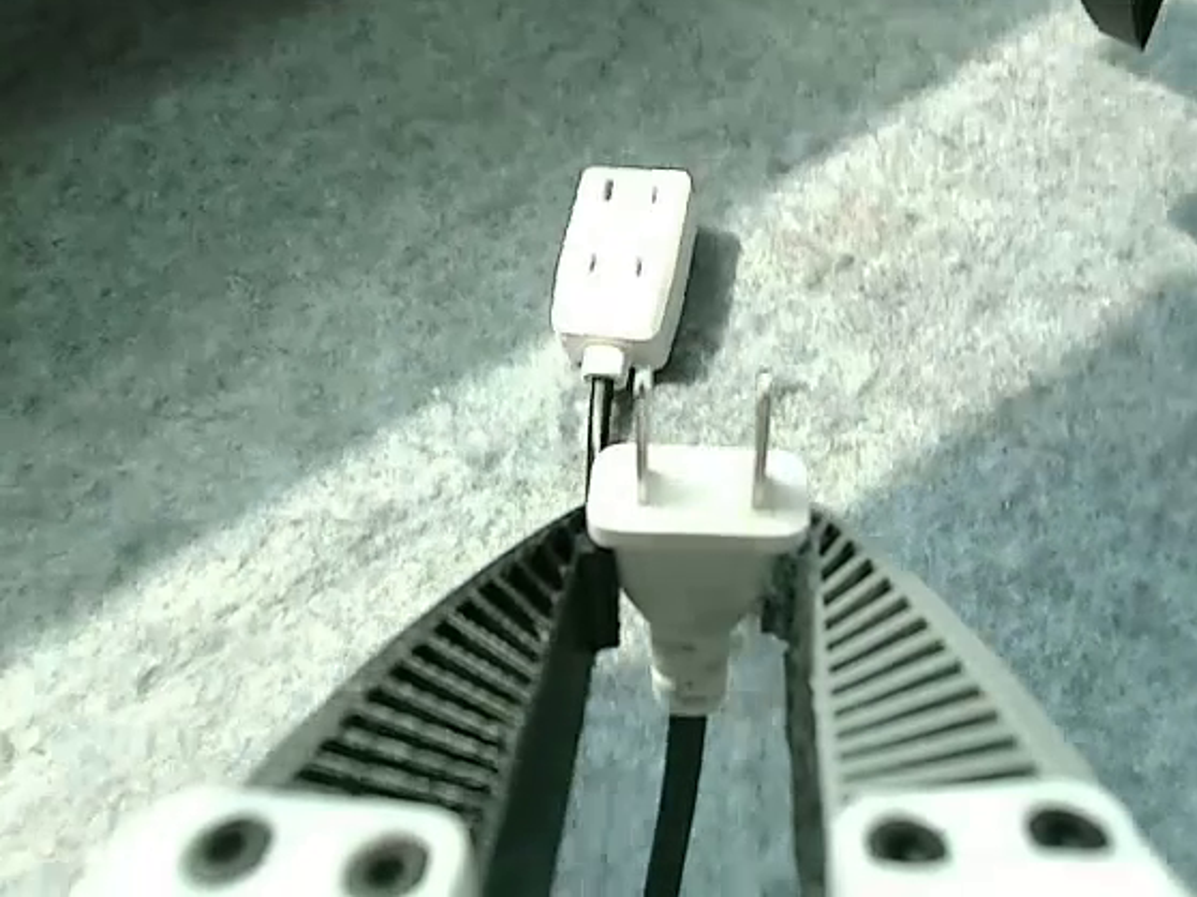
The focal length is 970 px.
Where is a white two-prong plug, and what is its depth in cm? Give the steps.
Pixel: (693, 520)
Opposite edges: (603, 545), (796, 545)
Apparent span = 796 - 603 = 193 px
Actual span: about 2.3 cm
Distance = focal length * actual span / apparent span = 970 * 2.3 / 193 = 11.6 cm
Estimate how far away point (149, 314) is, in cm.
27.4
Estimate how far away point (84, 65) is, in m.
0.336
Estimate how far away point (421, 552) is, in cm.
22.8
